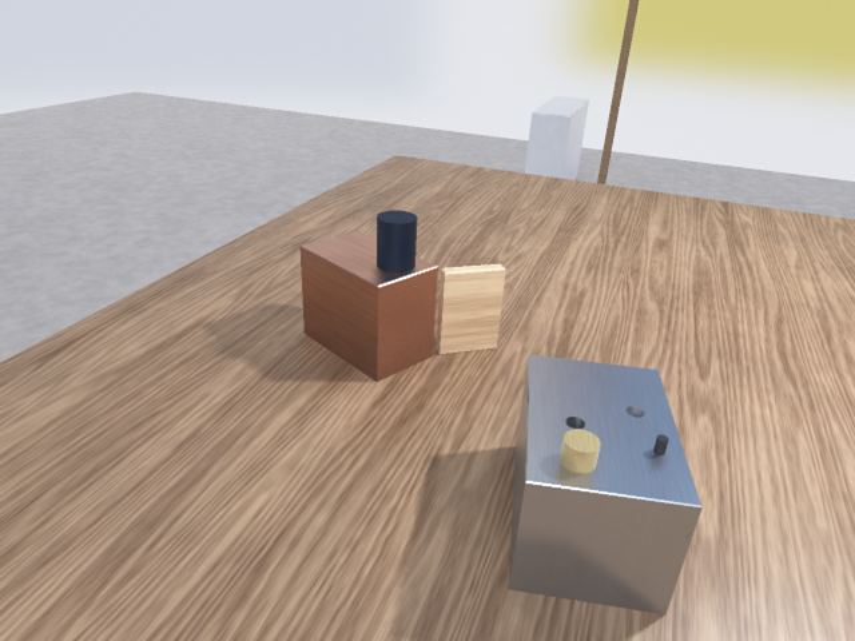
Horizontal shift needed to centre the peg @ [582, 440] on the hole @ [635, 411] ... 49 millimeters
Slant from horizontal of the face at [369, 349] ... 90°
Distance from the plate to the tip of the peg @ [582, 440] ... 11 millimeters
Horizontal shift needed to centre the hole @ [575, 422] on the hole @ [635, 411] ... 31 millimeters
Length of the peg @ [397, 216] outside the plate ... 32 millimeters
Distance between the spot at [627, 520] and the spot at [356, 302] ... 213 millimeters
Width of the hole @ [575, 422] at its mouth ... 9 millimeters
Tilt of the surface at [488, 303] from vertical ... 0°
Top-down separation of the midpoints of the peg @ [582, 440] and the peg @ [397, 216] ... 192 millimeters
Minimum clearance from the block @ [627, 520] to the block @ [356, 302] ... 99 millimeters
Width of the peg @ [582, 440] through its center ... 14 millimeters
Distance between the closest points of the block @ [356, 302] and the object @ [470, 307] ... 5 millimeters
